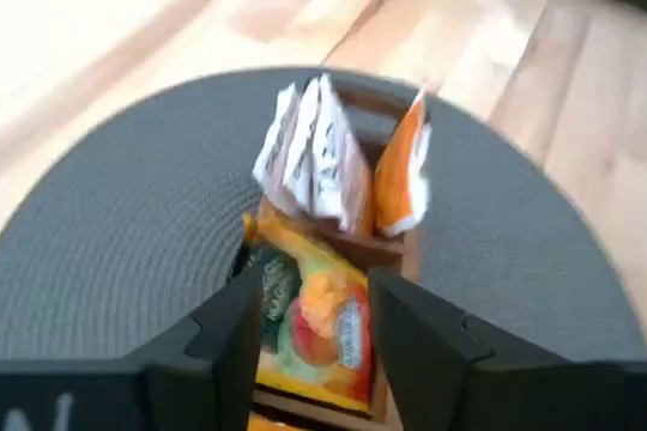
How far ahead of your fingertips is the yellow-orange sachet located at <315, 341>, counting only the way the gripper faces? Round it. Reply in plain English. -> Measured along the approach axis, the fingertips are short of the yellow-orange sachet located at <315, 341> by 3 centimetres.
